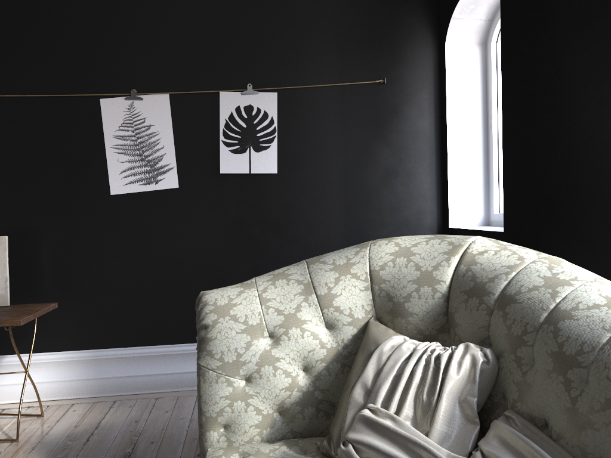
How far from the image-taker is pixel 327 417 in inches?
76.9

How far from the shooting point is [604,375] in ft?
3.92

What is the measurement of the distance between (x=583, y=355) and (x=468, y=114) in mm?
2844

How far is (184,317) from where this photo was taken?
3762 mm

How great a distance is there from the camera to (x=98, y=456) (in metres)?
2.77

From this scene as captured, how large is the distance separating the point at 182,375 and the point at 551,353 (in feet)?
9.52

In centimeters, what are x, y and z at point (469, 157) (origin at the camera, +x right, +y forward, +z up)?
(119, 383, 59)

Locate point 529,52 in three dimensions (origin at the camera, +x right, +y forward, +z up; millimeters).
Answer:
(1132, 2673, 947)

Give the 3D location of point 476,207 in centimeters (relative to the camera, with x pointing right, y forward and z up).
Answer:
(125, 386, 23)

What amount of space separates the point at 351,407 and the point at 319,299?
46 centimetres

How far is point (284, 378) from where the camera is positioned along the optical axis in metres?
1.94

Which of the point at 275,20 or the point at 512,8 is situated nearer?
the point at 512,8

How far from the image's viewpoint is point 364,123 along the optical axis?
12.6ft

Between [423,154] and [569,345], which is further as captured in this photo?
[423,154]

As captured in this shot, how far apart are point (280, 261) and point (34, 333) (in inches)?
64.9

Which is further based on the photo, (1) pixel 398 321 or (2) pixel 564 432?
(1) pixel 398 321

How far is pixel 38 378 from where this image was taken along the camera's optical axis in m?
3.66

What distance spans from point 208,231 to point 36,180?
3.95ft

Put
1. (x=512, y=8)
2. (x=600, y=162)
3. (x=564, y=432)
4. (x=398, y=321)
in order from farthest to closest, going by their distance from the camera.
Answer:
(x=512, y=8)
(x=600, y=162)
(x=398, y=321)
(x=564, y=432)

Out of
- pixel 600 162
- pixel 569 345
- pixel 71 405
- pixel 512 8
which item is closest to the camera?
pixel 569 345

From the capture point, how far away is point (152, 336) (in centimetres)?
375

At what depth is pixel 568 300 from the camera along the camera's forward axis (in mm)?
1443

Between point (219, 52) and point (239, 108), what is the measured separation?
1.35ft
